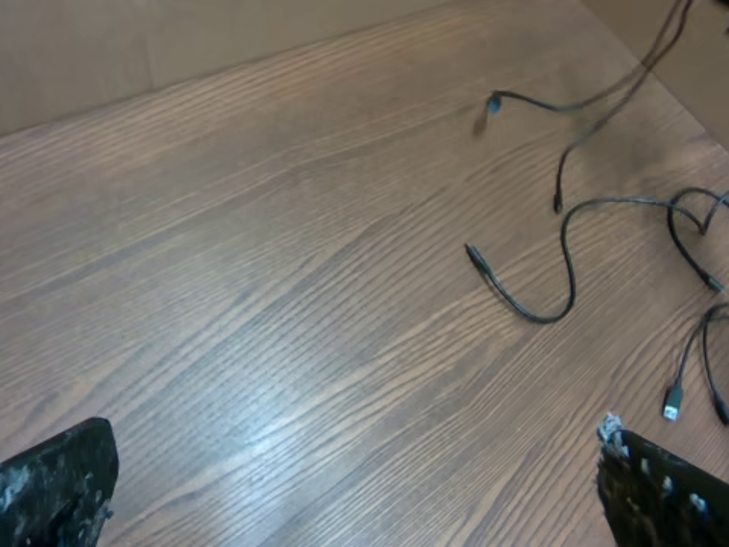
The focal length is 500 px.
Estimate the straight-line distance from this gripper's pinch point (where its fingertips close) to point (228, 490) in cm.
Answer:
35.8

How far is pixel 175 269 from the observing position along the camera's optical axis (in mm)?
469

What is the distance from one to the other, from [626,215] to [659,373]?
0.217 meters

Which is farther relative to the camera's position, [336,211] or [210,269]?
[336,211]

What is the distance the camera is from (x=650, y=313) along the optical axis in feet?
1.976

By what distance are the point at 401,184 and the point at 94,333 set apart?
355 mm

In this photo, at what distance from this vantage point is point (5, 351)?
0.402 metres

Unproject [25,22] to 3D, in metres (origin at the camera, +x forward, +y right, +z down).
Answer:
(0.410, -0.284, -0.210)

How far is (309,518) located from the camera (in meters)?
0.410

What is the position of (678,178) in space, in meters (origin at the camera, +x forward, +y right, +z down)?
(0.726, 0.465, -0.141)

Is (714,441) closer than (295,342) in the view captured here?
No

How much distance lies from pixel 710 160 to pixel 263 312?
2.413 feet

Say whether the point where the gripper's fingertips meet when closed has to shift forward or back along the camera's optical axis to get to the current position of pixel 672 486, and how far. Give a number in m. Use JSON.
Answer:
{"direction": "back", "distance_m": 0.022}

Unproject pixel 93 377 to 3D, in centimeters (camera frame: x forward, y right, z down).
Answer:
(41.2, -22.7, 8.7)

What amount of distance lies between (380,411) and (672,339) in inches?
15.13

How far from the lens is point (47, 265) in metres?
0.440

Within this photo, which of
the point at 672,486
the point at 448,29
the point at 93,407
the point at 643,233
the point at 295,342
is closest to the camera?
the point at 672,486

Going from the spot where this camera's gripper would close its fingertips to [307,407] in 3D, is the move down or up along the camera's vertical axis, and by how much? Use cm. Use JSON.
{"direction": "down", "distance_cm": 8.8}

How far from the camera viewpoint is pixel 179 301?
45.7 centimetres

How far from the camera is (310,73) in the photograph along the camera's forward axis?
620 millimetres

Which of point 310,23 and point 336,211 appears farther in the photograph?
point 310,23

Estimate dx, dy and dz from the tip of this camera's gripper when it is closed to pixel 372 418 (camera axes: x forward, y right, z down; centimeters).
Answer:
(36.4, 0.8, 10.1)

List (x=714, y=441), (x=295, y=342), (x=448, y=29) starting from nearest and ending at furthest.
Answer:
(x=295, y=342) < (x=714, y=441) < (x=448, y=29)

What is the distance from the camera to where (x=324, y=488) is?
42.3cm

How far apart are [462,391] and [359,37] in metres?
0.485

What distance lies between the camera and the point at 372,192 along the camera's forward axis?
567mm

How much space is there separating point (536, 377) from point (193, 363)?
0.347 m
